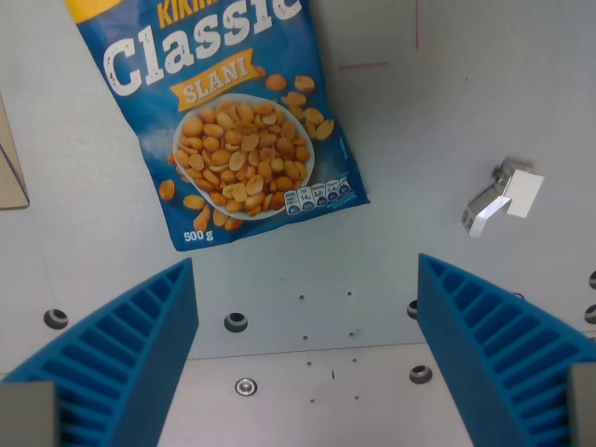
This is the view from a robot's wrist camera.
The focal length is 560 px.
Input: How far away from the viewer does the grey plate seen at (372, 279) sit? I need it in cm.
Output: 43
Input: How far away from the viewer does the spot at (338, 398) sit? I need it in cm.
Output: 48
Input: How far away from the viewer does the spot at (110, 279) sit? I need it in cm.
Output: 43
